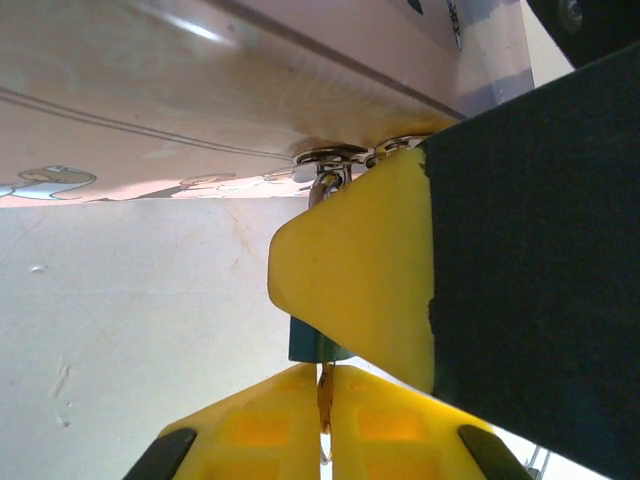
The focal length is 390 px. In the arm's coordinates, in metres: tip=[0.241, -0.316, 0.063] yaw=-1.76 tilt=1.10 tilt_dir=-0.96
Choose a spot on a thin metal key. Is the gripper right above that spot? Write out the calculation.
Thin metal key: at (324, 400)
Going straight down, the gripper lands at: (201, 376)
Offset right in the image ≈ -0.013 m (measured in the arm's xy plane; from this camera angle, the point appears right of the landing spot)
Offset up in the image ≈ -0.001 m
Image right, in the arm's axes = (cos(yaw), sin(yaw)) = (cos(-1.76), sin(-1.76)) = (-0.188, -0.982)
Image up, in the arm's axes = (-sin(yaw), cos(yaw)) = (0.982, -0.188)
Move = offset right × image right + offset up × image up = -0.013 × (-0.188, -0.982) + (-0.001) × (0.982, -0.188) = (0.001, 0.013) m
Target = tip + move = (0.241, -0.316) + (0.001, 0.013) = (0.242, -0.303) m
Distance to move = √(0.001² + 0.013²) = 0.013 m
Lined up (within 0.02 m)? 0.013 < 0.02, so yes
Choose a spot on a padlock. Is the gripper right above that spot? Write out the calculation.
Padlock: at (303, 343)
Going straight down, the gripper lands at: (201, 376)
Offset right in the image ≈ -0.014 m (measured in the arm's xy plane; from this camera angle, the point appears right of the landing spot)
Offset up in the image ≈ 0.010 m
Image right, in the arm's axes = (cos(yaw), sin(yaw)) = (cos(-1.76), sin(-1.76)) = (-0.188, -0.982)
Image up, in the arm's axes = (-sin(yaw), cos(yaw)) = (0.982, -0.188)
Move = offset right × image right + offset up × image up = -0.014 × (-0.188, -0.982) + 0.010 × (0.982, -0.188) = (0.012, 0.012) m
Target = tip + move = (0.241, -0.316) + (0.012, 0.012) = (0.253, -0.304) m
Distance to move = √(0.012² + 0.012²) = 0.017 m
Lined up (within 0.02 m)? 0.017 < 0.02, so yes
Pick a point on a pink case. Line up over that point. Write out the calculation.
Pink case: at (250, 91)
Going straight down, the gripper lands at: (201, 376)
Offset right in the image ≈ -0.050 m (measured in the arm's xy plane; from this camera angle, the point appears right of the landing spot)
Offset up in the image ≈ 0.040 m
Image right, in the arm's axes = (cos(yaw), sin(yaw)) = (cos(-1.76), sin(-1.76)) = (-0.188, -0.982)
Image up, in the arm's axes = (-sin(yaw), cos(yaw)) = (0.982, -0.188)
Move = offset right × image right + offset up × image up = -0.050 × (-0.188, -0.982) + 0.040 × (0.982, -0.188) = (0.049, 0.042) m
Target = tip + move = (0.241, -0.316) + (0.049, 0.042) = (0.290, -0.274) m
Distance to move = √(0.049² + 0.042²) = 0.065 m
Lined up already (within 0.02 m)? 0.065 ≥ 0.02, so no
